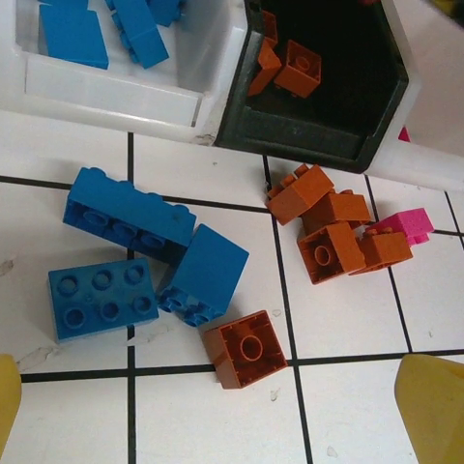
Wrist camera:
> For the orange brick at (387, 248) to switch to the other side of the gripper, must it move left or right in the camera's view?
Left.
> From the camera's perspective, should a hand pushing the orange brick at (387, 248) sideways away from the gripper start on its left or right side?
Left.
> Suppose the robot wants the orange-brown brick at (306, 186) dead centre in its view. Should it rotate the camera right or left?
Right.
